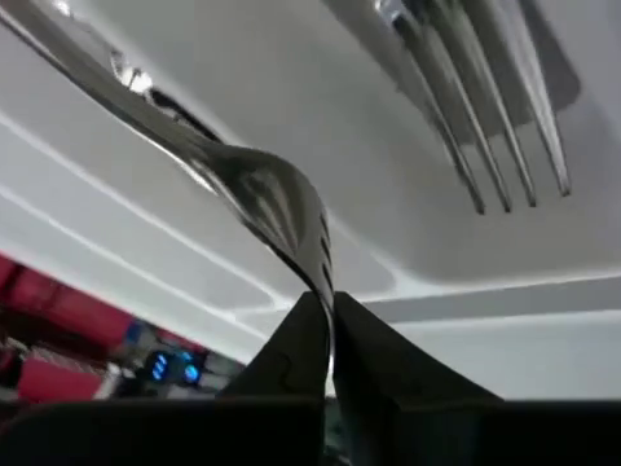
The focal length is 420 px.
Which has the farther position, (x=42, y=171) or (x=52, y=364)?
(x=52, y=364)

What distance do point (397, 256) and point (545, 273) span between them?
35 mm

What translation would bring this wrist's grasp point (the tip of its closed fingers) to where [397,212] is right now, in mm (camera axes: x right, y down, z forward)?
(21, -25, 7)

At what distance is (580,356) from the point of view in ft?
0.64

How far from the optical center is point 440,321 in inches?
9.40

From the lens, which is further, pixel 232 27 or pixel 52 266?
pixel 52 266

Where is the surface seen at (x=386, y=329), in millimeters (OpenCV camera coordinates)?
(15, 19, 85)

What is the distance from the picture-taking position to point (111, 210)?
7.09 inches

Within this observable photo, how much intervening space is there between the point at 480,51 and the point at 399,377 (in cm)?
7.2

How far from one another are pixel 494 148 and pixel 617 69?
1.81 inches

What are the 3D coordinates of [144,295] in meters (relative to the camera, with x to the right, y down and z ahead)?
(-0.099, 0.037, 0.242)

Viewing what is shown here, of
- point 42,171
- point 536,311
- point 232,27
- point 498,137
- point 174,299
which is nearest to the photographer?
point 232,27

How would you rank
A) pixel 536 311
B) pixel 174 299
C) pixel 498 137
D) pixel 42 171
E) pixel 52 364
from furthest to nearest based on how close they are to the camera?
pixel 52 364 > pixel 174 299 > pixel 536 311 > pixel 42 171 > pixel 498 137

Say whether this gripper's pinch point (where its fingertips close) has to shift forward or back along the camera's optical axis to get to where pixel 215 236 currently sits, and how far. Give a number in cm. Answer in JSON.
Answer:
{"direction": "forward", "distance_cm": 3.7}

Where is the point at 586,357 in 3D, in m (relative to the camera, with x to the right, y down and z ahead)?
(0.121, 0.055, 0.193)

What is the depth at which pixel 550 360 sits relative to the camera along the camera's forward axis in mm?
203

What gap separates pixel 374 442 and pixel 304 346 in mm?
19

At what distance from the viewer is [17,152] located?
0.518 feet

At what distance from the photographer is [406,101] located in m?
0.11

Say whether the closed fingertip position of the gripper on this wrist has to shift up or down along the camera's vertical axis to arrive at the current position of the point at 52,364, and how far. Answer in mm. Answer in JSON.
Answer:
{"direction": "down", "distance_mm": 553}

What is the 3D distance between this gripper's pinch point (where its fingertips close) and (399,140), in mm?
49

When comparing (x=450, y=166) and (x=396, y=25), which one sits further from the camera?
(x=450, y=166)

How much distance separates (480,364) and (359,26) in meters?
0.19

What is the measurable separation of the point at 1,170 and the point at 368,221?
5.66 inches

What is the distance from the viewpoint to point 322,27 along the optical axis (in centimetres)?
9.4

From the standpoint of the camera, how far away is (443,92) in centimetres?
10.5

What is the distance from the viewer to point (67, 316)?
1.76 m
